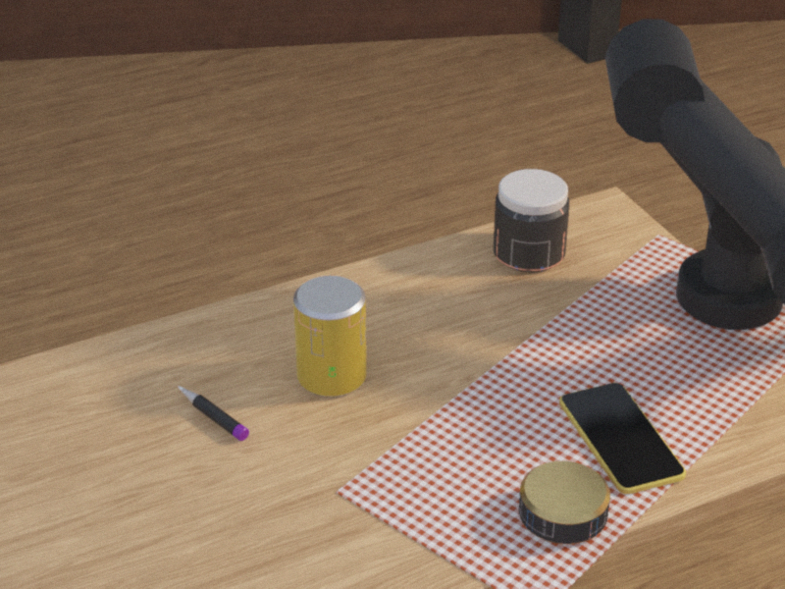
From the lens, the phone at (622, 438) is about 1.5 m away.
In the comparison between the marker at (217, 414) and point (494, 176), the closer to the camera is the marker at (217, 414).
Measured from the camera, the farther of the can at (564, 503) and point (259, 281) is point (259, 281).
Seen from the camera, point (450, 115) lies at a depth of 3.9 m.
